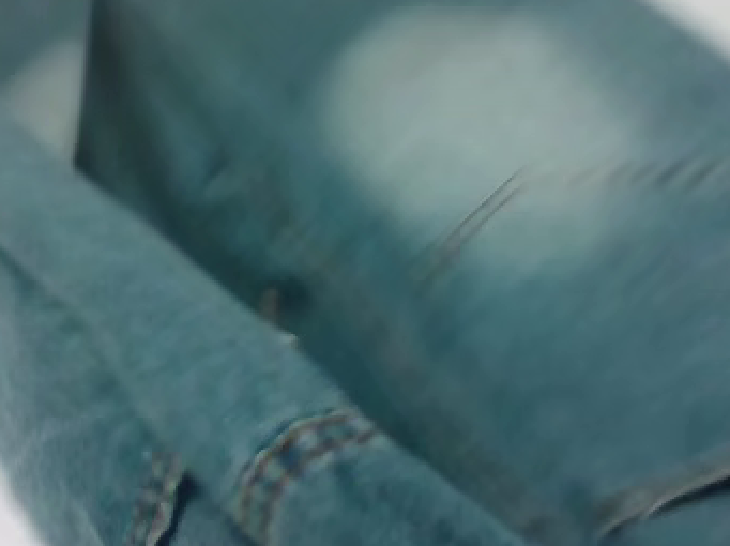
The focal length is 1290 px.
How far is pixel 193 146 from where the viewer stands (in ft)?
1.532

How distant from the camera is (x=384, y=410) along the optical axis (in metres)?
0.375

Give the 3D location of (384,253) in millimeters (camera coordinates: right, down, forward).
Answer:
(6, -6, 411)

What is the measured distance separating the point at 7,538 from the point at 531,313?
0.536 ft

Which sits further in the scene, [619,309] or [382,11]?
[382,11]

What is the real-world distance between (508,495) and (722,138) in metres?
0.153

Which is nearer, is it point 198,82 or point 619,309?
point 619,309

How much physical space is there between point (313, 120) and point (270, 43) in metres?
0.055

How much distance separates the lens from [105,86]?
1.653 ft

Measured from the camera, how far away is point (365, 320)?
0.396m

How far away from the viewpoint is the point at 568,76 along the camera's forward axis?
1.518 ft

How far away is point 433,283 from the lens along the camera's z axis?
0.400 m

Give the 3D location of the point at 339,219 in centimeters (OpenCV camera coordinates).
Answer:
(-0.8, -1.8, 42.4)

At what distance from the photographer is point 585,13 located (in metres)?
0.490

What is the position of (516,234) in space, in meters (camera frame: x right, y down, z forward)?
(0.048, -0.012, 0.410)

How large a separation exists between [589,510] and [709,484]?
0.031m

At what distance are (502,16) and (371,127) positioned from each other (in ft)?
0.261

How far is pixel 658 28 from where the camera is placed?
476 millimetres

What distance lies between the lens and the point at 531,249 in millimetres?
403
